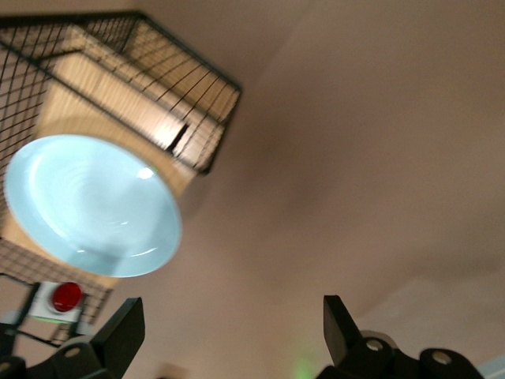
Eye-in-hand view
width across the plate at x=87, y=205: 19.0 cm
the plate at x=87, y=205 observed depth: 34.1 cm
